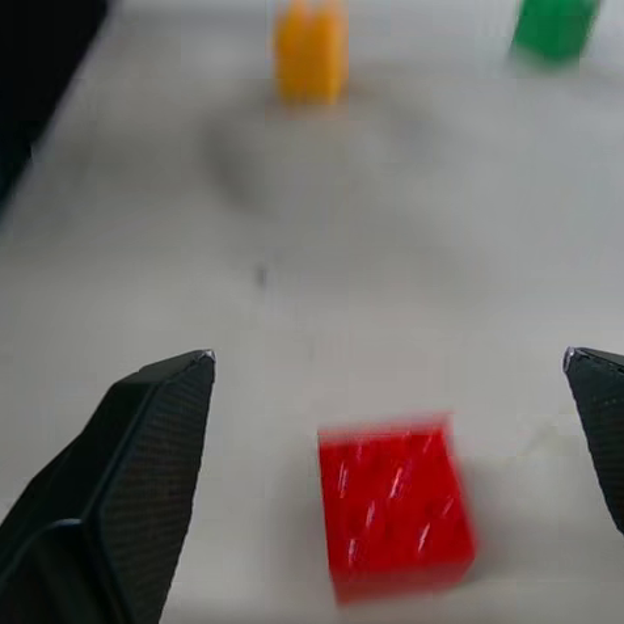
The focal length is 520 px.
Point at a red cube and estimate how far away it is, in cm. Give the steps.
Pixel: (396, 504)
Endpoints: (325, 519), (464, 501)
Size in the image = sqrt((464 - 325)^2 + (519 - 501)^2) = 140 px
Actual size: about 2.9 cm
Depth = focal length * actual size / size in the image = 520 * 2.9 / 140 = 10.8 cm
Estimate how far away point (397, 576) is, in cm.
10.4
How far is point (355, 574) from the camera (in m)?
0.10
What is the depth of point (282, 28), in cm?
24.0
